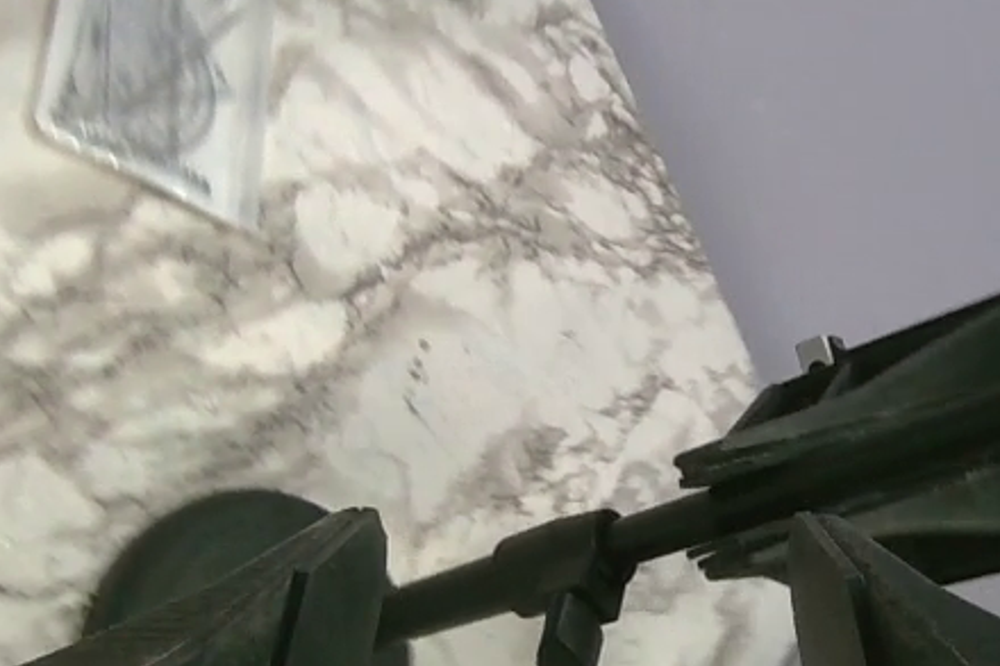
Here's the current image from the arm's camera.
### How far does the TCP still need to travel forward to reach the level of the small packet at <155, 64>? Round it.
0.24 meters

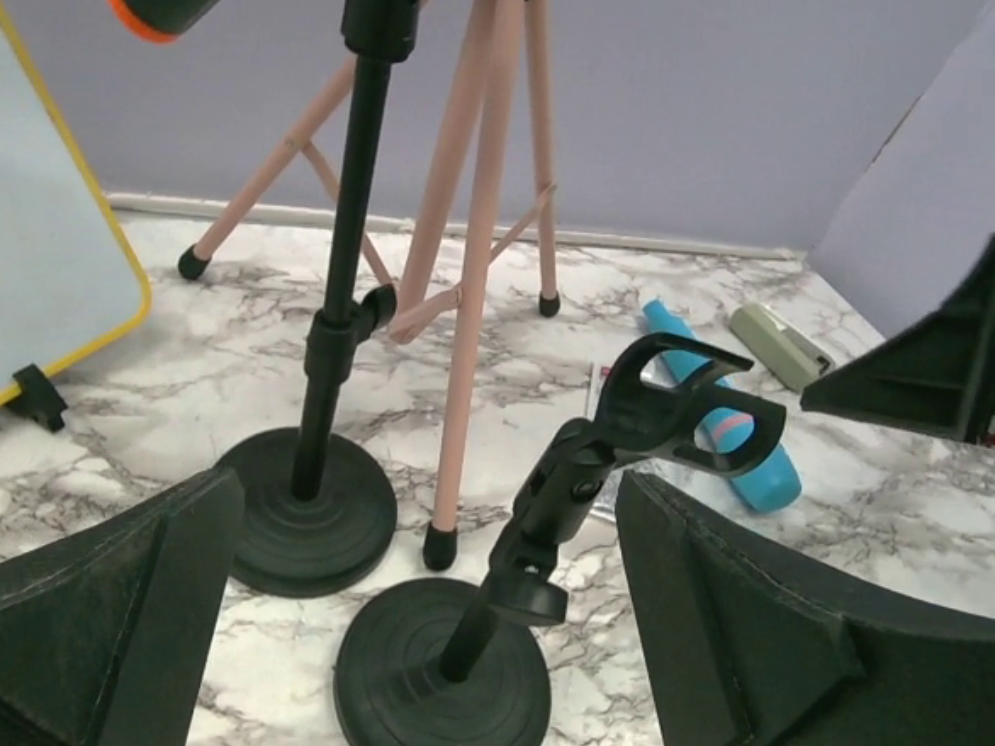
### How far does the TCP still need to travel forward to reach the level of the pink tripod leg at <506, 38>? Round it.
0.25 meters

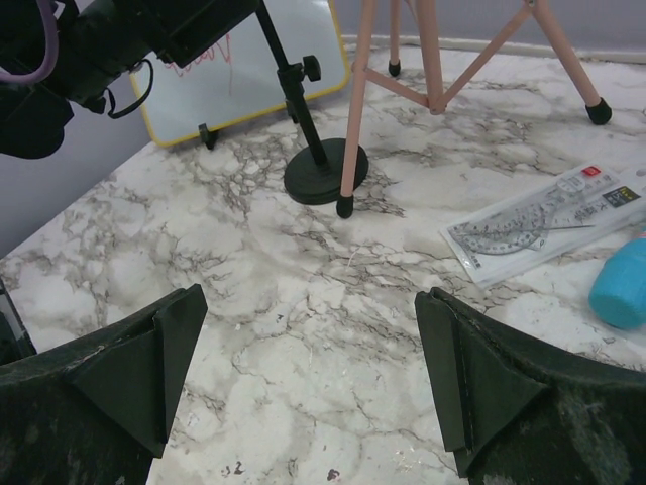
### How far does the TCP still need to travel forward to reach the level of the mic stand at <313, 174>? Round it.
0.31 meters

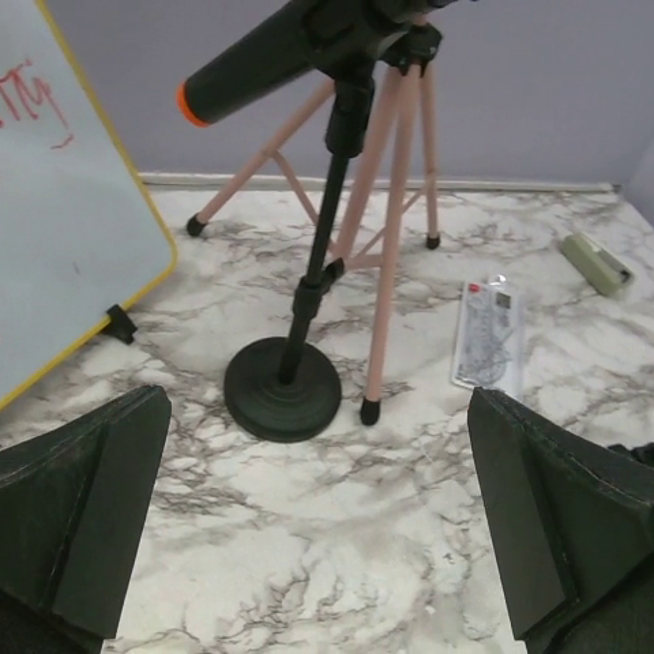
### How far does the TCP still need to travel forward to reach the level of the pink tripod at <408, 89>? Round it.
0.32 meters

